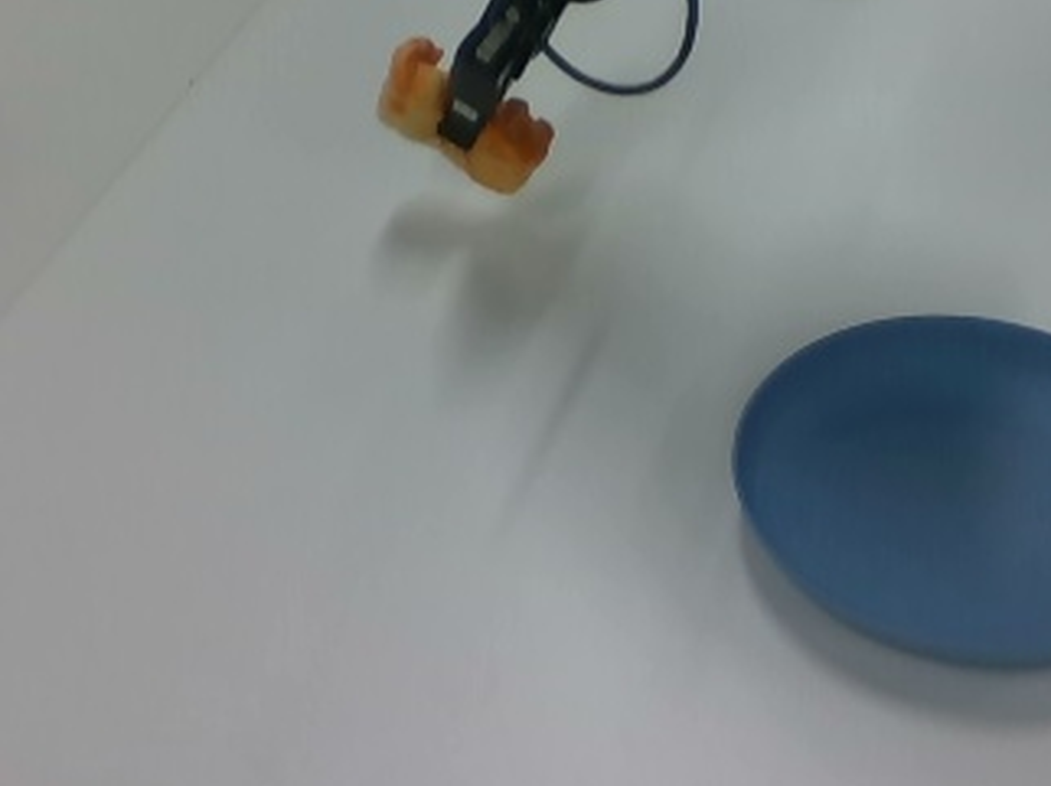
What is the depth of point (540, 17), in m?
1.071
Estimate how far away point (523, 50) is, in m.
1.081
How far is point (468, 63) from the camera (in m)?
1.050
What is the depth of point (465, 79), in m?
1.066
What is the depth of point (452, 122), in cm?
112.0
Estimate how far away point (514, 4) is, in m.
1.050
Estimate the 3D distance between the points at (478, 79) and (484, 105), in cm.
2.5
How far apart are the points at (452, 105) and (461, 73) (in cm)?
5.5
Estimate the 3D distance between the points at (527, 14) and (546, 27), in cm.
2.5
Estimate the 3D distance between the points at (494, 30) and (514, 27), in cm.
1.2
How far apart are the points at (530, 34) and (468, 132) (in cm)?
8.1
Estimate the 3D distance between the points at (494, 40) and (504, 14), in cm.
1.7
